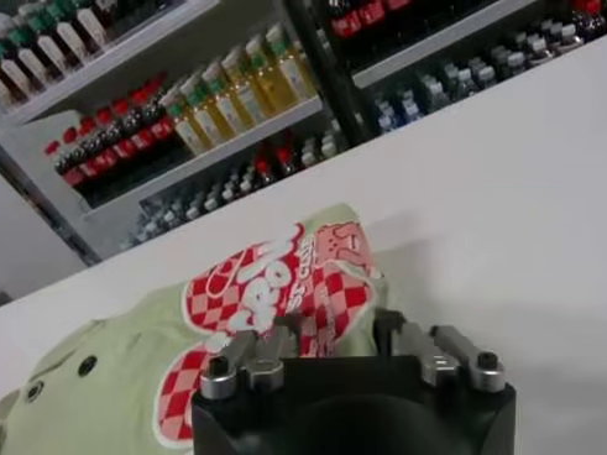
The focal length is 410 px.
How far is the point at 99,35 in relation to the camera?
1.180m

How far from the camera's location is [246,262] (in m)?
0.285

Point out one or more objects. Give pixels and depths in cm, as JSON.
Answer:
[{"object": "shirt", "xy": [114, 370], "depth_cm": 25.6}]

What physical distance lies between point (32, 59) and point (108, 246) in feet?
2.040

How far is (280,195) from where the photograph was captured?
47.0 centimetres

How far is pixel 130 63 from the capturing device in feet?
4.736

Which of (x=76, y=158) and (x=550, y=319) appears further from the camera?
(x=76, y=158)

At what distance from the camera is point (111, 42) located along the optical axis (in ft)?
3.904

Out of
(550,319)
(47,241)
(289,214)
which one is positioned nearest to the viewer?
(550,319)

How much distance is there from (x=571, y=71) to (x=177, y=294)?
395 mm

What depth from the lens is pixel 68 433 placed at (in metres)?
0.236

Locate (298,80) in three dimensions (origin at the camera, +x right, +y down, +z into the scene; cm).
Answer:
(-1.2, -40.7, 114.9)

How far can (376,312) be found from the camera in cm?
23.7

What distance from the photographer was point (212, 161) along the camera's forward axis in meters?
1.267

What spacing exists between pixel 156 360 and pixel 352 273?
127 mm

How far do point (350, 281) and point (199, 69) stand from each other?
126.6cm

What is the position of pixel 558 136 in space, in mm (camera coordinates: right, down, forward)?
(190, -68, 294)

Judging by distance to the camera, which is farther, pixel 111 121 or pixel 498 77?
pixel 111 121
